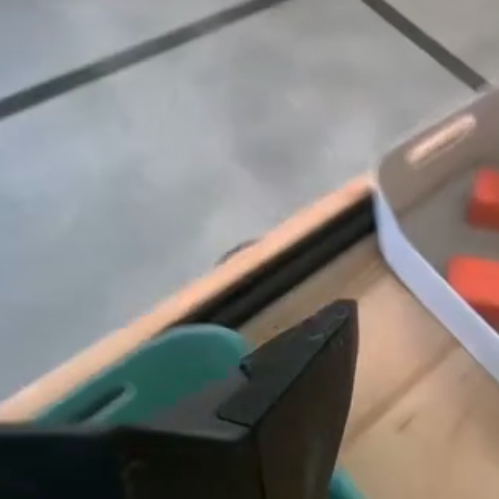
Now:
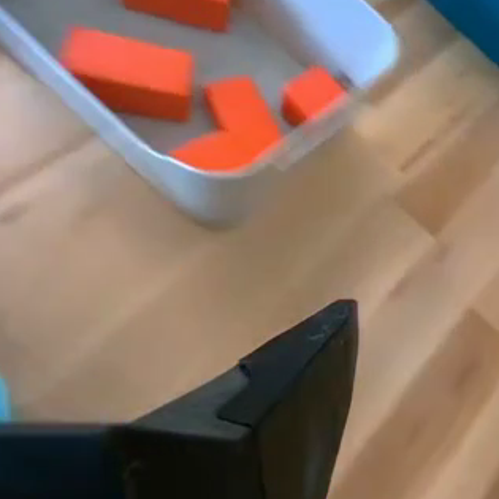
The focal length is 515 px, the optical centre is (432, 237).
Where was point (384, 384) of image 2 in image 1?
out of view
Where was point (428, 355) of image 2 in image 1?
out of view
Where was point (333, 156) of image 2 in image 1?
out of view
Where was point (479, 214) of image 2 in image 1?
out of view
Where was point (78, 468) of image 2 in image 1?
on the gripper
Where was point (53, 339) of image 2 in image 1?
out of view
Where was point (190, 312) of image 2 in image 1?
out of view
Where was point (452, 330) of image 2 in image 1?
out of view
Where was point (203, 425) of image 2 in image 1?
on the gripper
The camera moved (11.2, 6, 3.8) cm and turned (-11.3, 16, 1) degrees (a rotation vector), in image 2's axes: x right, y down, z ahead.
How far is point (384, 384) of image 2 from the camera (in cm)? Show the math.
Match in image 1: out of view, so can't triangulate
Estimated depth ~ 28.8 cm
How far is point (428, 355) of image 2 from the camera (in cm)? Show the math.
Match in image 1: out of view, so can't triangulate
Estimated depth ~ 30.4 cm
